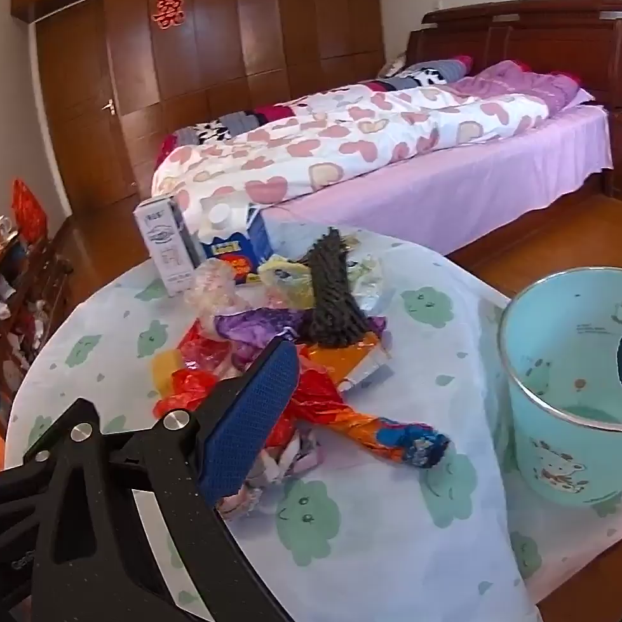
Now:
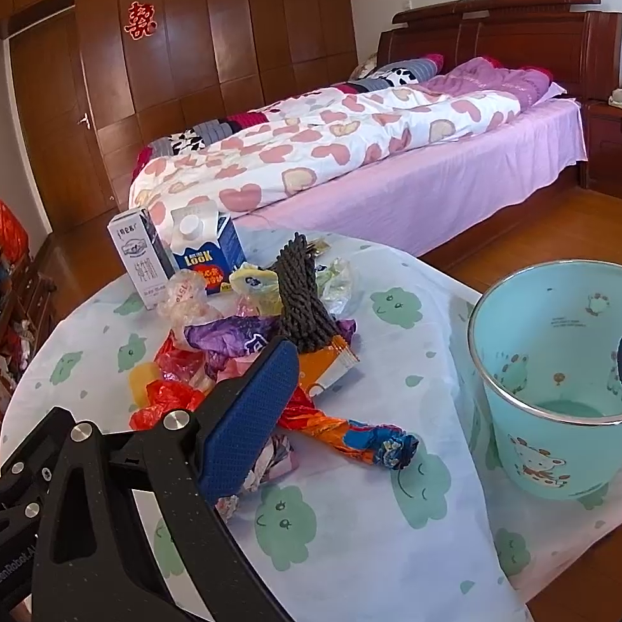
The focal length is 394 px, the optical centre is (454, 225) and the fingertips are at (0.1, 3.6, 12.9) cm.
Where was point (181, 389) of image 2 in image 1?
[209, 378]
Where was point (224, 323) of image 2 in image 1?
[254, 314]
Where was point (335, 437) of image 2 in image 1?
[365, 433]
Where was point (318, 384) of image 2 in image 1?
[348, 380]
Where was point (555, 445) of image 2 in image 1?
[577, 450]
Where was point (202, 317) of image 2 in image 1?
[231, 308]
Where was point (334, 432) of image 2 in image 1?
[364, 429]
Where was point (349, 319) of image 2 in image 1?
[380, 316]
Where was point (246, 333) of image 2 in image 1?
[277, 326]
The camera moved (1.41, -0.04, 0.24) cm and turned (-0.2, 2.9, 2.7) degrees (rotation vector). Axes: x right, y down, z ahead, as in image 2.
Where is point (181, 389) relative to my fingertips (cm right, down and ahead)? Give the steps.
Same point in image 1: (209, 378)
Lens distortion: too large to triangulate
Depth by eye ≈ 20.1 cm
Right of the camera ≈ -18.5 cm
Down from the camera ≈ 11.1 cm
From the fingertips = (right, down, depth) - fingertips = (-18.5, 11.1, 20.1) - (0.1, 3.6, 12.9) = (-18.6, 7.5, 7.2) cm
If I closed now, would that point be between the fingertips? no
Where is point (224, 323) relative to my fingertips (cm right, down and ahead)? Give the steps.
Same point in image 1: (254, 314)
Lens distortion: too large to triangulate
Depth by eye ≈ 26.5 cm
Right of the camera ≈ -18.1 cm
Down from the camera ≈ 7.7 cm
From the fingertips = (right, down, depth) - fingertips = (-18.1, 7.7, 26.5) - (0.1, 3.6, 12.9) = (-18.2, 4.1, 13.6) cm
If I closed now, would that point be between the fingertips? no
